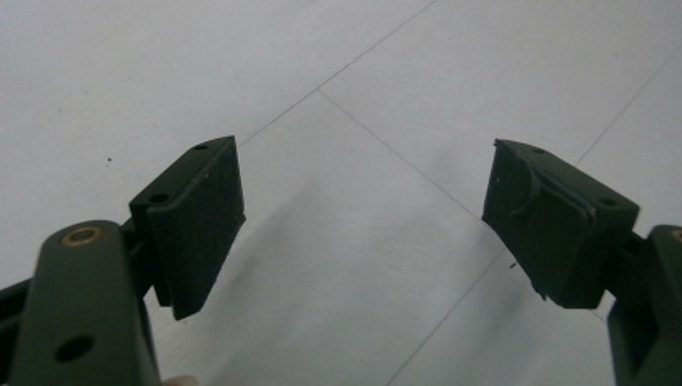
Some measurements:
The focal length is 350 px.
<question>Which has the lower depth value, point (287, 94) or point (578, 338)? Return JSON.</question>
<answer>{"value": "point (578, 338)"}</answer>
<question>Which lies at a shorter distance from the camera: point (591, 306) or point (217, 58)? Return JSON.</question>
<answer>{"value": "point (591, 306)"}</answer>
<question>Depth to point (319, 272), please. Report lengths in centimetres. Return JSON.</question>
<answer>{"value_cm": 10.9}</answer>
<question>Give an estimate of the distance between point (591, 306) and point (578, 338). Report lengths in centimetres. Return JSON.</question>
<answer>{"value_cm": 3.0}</answer>
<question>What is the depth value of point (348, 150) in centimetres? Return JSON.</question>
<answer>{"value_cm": 13.0}</answer>
